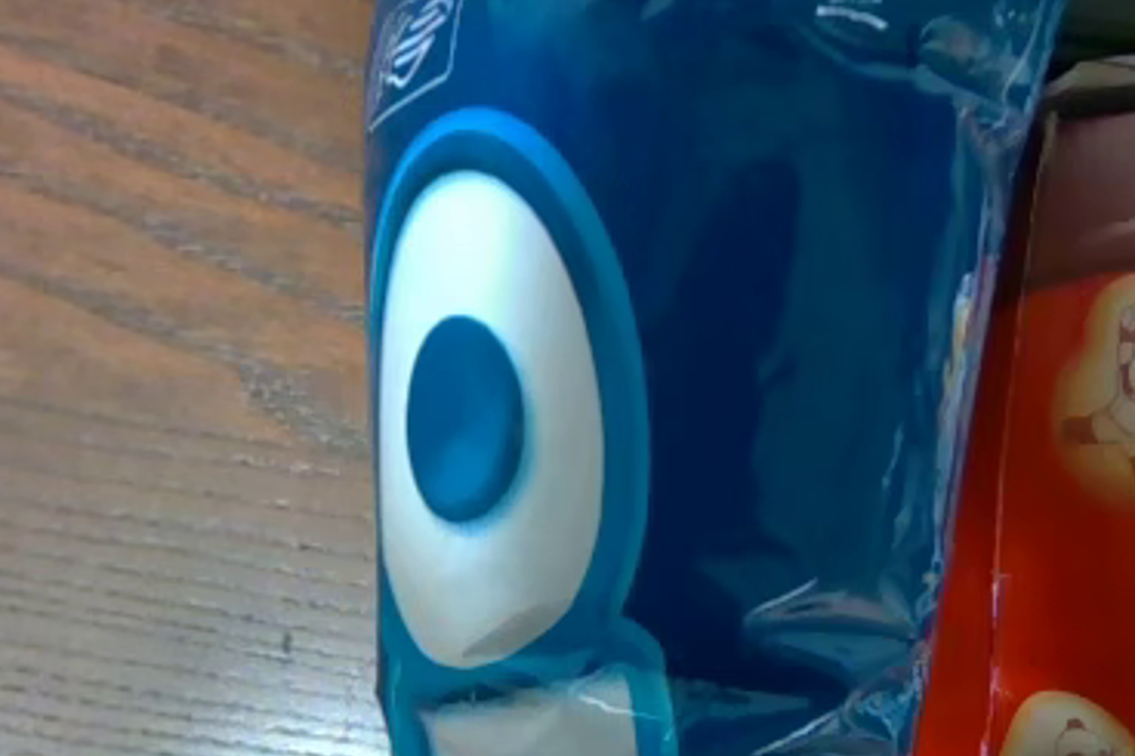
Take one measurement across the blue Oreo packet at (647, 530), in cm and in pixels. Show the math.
Actual size ≈ 3.7 cm
Opposite edges: (380, 530), (948, 530)
Apparent size = 948 - 380 = 568 px
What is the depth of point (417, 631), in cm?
6.4
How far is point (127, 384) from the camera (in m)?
0.17
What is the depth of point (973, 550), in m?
0.11
